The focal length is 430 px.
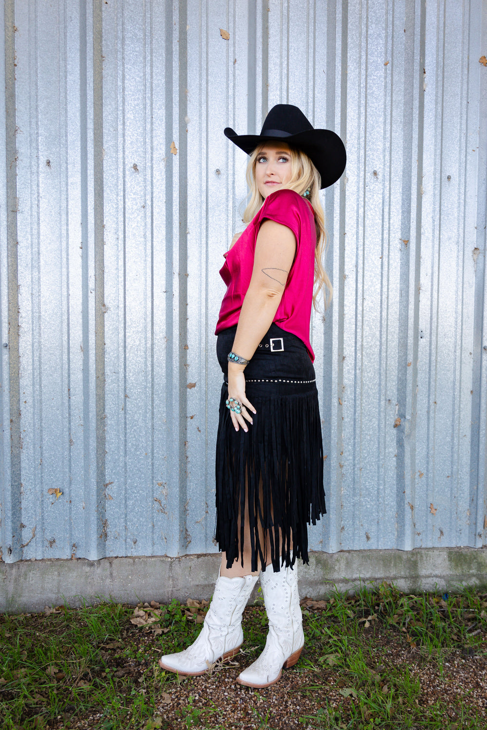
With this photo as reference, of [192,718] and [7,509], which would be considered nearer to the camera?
[192,718]

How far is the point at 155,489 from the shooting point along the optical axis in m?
2.47

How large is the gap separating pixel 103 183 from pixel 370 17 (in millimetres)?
1785

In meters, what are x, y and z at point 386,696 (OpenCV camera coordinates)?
(0.59, 1.36, 1.77)

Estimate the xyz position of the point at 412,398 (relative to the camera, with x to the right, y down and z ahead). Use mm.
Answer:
(1012, 203, 2580)

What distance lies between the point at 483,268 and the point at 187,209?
1.81 metres

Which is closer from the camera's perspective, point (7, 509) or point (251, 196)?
point (251, 196)

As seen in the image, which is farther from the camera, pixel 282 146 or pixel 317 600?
pixel 317 600

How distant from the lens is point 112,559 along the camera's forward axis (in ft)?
8.13

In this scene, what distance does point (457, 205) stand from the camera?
2.57 metres

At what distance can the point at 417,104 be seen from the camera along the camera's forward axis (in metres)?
2.50

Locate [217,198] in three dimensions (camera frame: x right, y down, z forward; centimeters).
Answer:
(-14, -94, 243)

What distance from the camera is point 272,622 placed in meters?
1.82

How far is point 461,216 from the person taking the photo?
2576 millimetres

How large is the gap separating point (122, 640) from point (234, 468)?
116 centimetres

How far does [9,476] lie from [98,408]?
2.09 feet

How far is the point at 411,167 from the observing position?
99.0 inches

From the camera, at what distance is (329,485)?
2535mm

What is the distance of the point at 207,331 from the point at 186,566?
137cm

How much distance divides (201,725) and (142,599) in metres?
0.94

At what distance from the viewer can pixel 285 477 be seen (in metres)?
1.70
